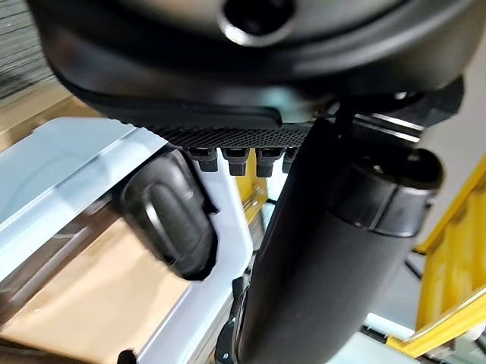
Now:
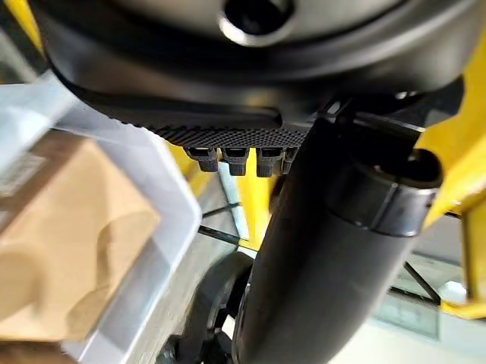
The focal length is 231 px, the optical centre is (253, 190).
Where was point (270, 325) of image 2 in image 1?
on the gripper
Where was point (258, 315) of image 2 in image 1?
on the gripper
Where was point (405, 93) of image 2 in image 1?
on the gripper
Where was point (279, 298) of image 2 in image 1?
on the gripper
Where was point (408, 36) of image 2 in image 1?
on the gripper
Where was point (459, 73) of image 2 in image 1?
on the gripper
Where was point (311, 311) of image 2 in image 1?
on the gripper
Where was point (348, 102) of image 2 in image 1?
on the gripper
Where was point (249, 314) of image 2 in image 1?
on the gripper
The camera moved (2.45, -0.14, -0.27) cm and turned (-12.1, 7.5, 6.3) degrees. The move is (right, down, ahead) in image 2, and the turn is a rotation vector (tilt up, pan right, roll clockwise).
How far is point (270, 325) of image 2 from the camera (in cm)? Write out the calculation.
In image 1: it moves with the camera, so can't triangulate
Estimated depth ≈ 7.4 cm
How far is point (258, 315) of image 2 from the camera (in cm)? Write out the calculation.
In image 1: it moves with the camera, so can't triangulate
Estimated depth ≈ 7.6 cm
